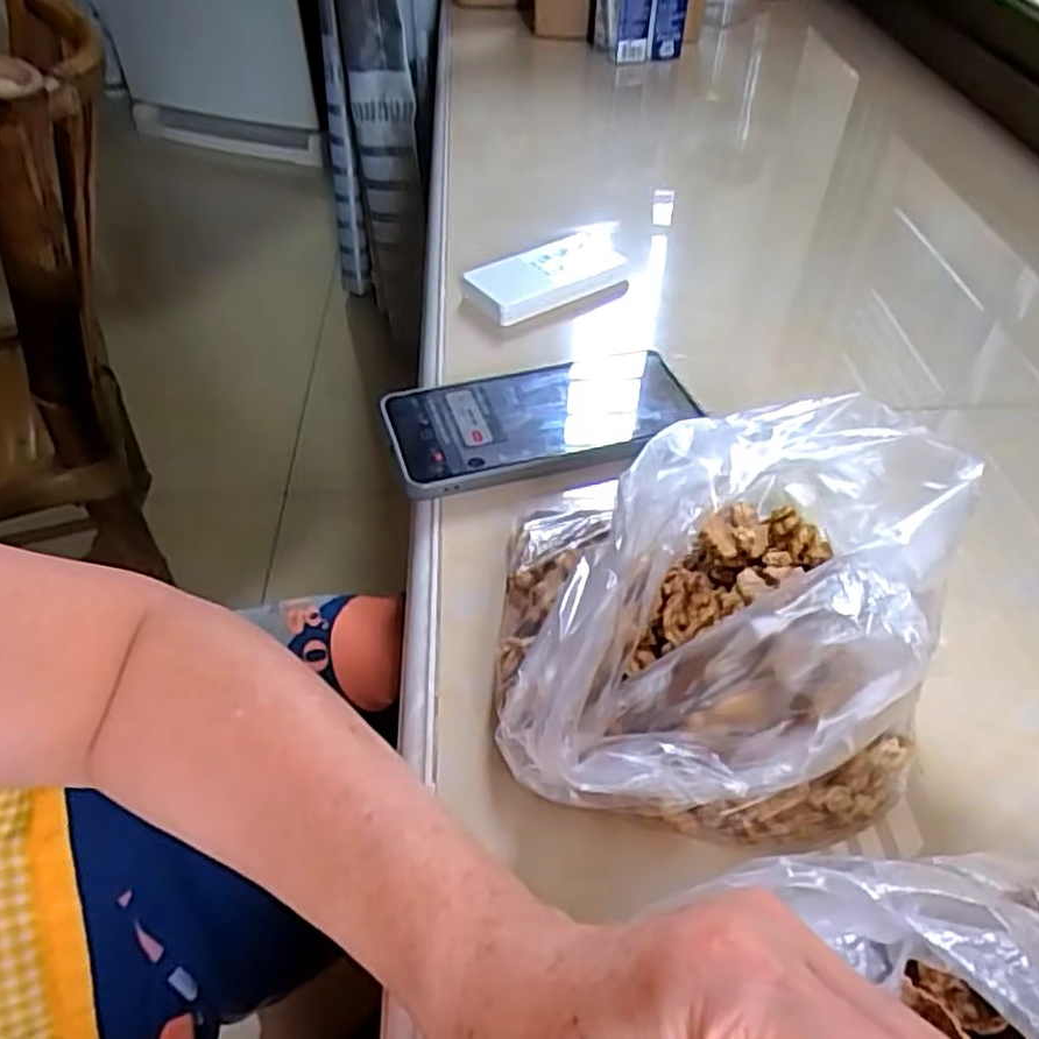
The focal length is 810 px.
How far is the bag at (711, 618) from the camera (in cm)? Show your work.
Opposite edges: (505, 618), (940, 618)
Actual size across the view ≈ 15.8 cm
Size in pixels = 940 − 505 = 435 px
Depth = focal length × actual size / size in pixels = 810 × 15.8 / 435 = 29.4 cm
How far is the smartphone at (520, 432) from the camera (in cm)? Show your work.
Opposite edges: (390, 448), (685, 389)
Actual size across the view ≈ 15.8 cm
Size in pixels = √((685 − 390)² + (448 − 389)²) = 301 px
Depth = focal length × actual size / size in pixels = 810 × 15.8 / 301 = 42.5 cm
